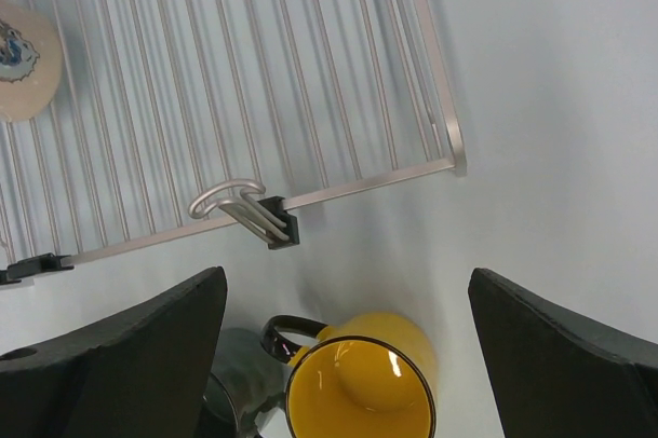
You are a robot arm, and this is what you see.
the yellow cup lateral position vs fingertips: Right 0.009 m
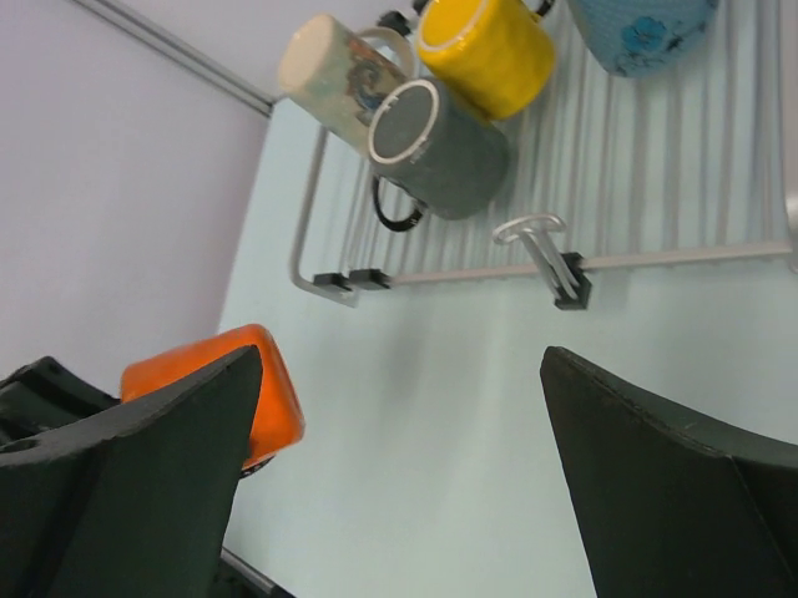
the light blue cup near (636, 37) lateral position vs fingertips: Right 0.157 m
